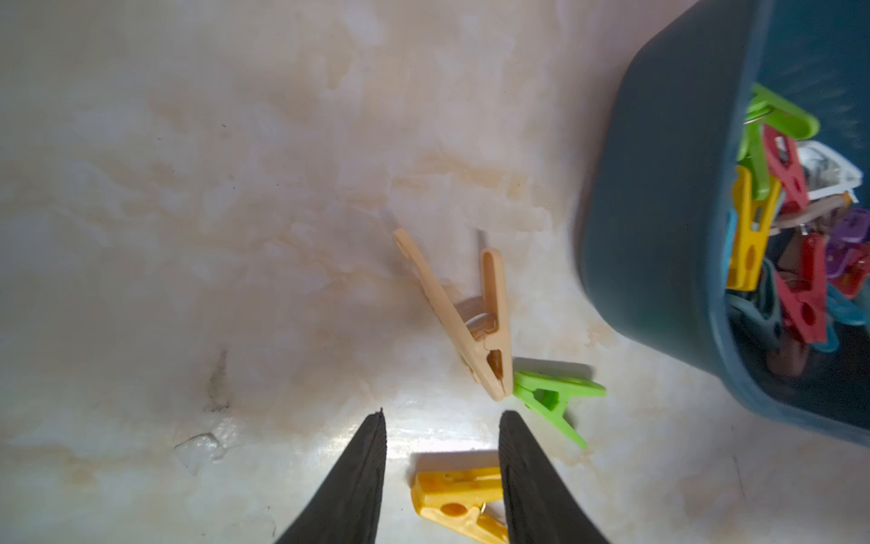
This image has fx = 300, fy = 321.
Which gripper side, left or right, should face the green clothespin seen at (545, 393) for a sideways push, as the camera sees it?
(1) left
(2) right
2
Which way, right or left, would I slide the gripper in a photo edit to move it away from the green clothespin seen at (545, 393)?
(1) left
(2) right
1
